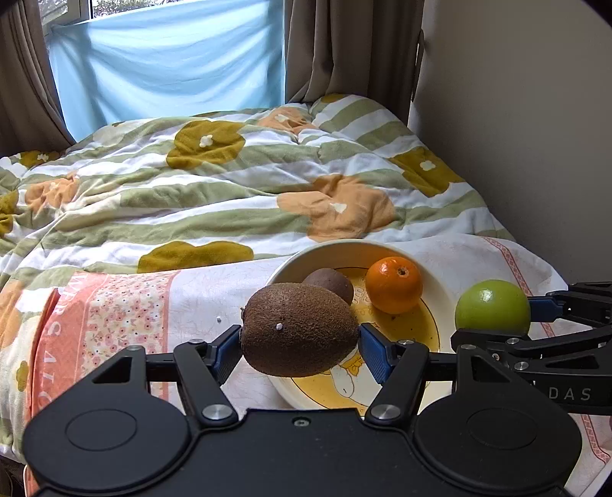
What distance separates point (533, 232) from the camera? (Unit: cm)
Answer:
69.1 centimetres
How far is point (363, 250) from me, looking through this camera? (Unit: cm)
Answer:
30.2 centimetres
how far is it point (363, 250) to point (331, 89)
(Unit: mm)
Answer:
974 millimetres
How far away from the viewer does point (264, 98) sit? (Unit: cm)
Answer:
120.7 centimetres
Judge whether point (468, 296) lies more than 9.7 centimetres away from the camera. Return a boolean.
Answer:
True
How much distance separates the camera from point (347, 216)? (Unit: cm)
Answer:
62.9 centimetres
